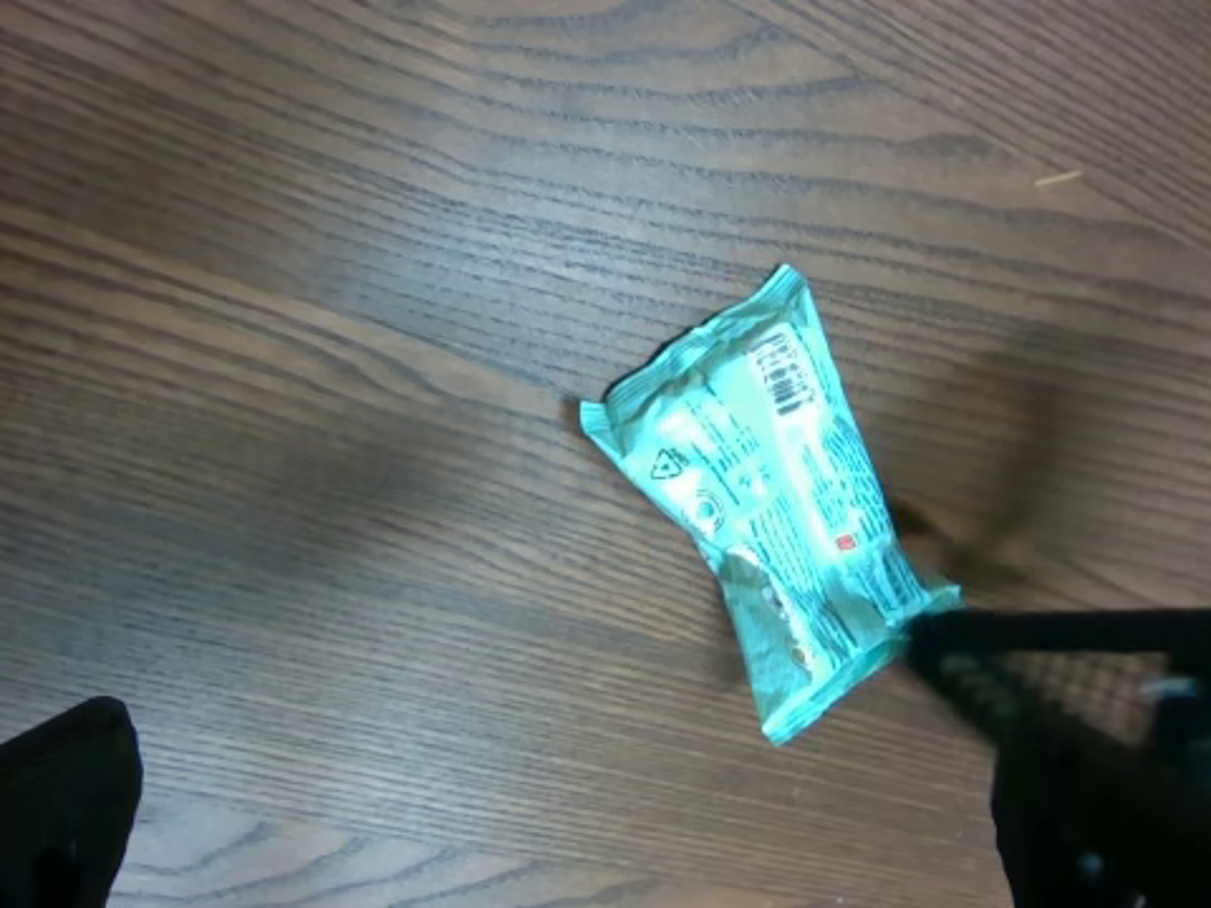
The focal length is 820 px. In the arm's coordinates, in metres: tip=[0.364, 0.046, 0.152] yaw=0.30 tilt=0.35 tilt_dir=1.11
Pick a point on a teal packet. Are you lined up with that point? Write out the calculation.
Teal packet: pixel (727, 430)
Spot straight below the gripper: (423, 463)
Offset right in the image ≈ 0.095 m
Offset up in the image ≈ 0.008 m
Image right, in the arm's axes = (cos(yaw), sin(yaw)) = (cos(0.30), sin(0.30)) = (0.955, 0.296)
Image up, in the arm's axes = (-sin(yaw), cos(yaw)) = (-0.296, 0.955)
Move = offset right · image right + offset up · image up = 0.095 · (0.955, 0.296) + 0.008 · (-0.296, 0.955) = (0.088, 0.036) m
Goal = tip + move = (0.364, 0.046) + (0.088, 0.036) = (0.452, 0.082) m
Distance to move = √(0.088² + 0.036²) = 0.095 m
Lined up (within 0.02 m)? 0.095 ≥ 0.02, so no
